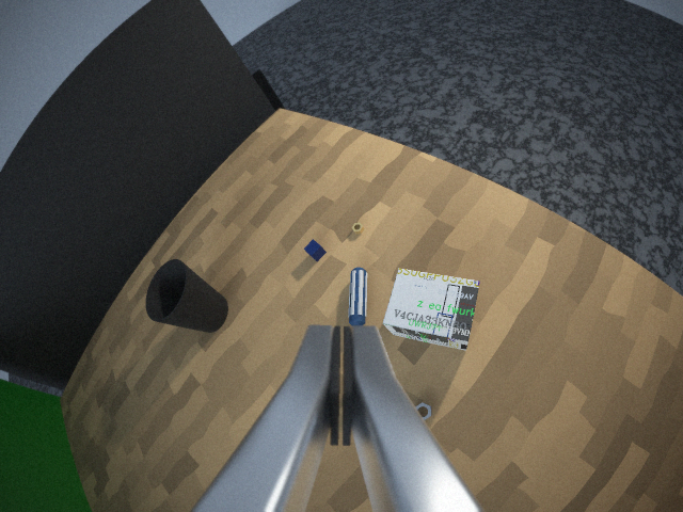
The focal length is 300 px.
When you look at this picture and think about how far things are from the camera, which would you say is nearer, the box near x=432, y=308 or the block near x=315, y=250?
box

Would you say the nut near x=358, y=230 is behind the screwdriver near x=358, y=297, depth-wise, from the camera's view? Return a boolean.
true

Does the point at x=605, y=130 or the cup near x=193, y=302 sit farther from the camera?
point at x=605, y=130

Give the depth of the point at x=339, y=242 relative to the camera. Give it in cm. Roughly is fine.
39

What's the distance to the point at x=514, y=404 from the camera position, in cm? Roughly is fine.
23

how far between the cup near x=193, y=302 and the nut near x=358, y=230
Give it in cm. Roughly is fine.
22

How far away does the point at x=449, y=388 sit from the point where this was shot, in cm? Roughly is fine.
26

